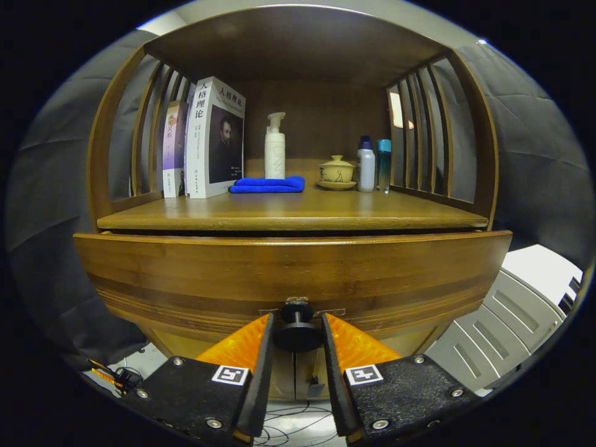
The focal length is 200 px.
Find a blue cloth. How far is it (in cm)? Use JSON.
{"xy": [249, 185], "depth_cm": 36.8}
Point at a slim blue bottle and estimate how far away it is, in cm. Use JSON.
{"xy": [383, 143], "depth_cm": 39.0}
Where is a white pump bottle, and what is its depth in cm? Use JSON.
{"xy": [274, 138], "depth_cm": 37.6}
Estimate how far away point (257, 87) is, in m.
0.411
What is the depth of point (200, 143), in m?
0.277
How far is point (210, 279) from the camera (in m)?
0.144
